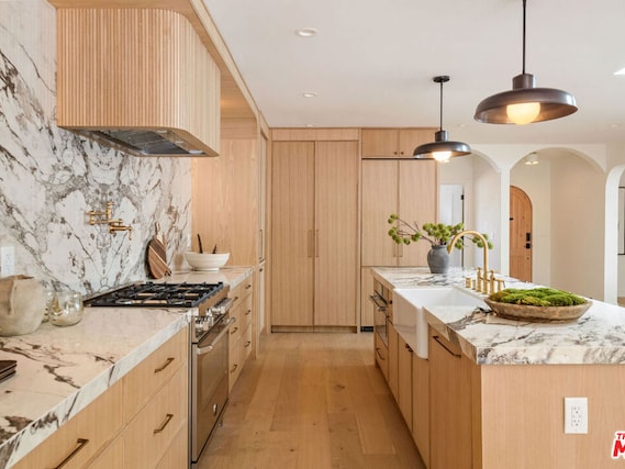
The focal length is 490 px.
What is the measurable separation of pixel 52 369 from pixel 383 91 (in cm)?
369

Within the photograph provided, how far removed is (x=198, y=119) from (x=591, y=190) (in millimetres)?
7057

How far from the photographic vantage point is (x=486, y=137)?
6.58 m

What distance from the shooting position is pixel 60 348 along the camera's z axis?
148cm

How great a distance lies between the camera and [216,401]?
276cm

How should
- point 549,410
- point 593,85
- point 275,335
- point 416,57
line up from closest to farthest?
point 549,410 < point 416,57 < point 593,85 < point 275,335

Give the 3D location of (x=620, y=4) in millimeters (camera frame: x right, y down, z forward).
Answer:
(1660, -1239, 2615)

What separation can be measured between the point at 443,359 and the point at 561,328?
46cm

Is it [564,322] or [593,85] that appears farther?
[593,85]

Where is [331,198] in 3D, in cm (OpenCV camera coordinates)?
(23, -44, 589)

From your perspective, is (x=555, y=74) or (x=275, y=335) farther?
(x=275, y=335)

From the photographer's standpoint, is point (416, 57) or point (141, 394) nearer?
point (141, 394)

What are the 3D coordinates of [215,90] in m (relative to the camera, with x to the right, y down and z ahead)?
(-0.63, -0.94, 3.16)

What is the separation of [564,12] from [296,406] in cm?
296

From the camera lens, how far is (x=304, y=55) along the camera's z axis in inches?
135

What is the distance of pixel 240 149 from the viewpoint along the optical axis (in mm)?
4563

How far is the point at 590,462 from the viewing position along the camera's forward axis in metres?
1.50

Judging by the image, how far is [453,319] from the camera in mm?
1885

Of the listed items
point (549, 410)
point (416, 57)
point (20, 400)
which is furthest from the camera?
point (416, 57)

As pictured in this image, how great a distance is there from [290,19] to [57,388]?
7.79 ft

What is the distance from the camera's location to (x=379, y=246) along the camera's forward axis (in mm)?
5909

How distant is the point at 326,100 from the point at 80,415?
12.9 ft

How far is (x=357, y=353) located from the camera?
4921 mm
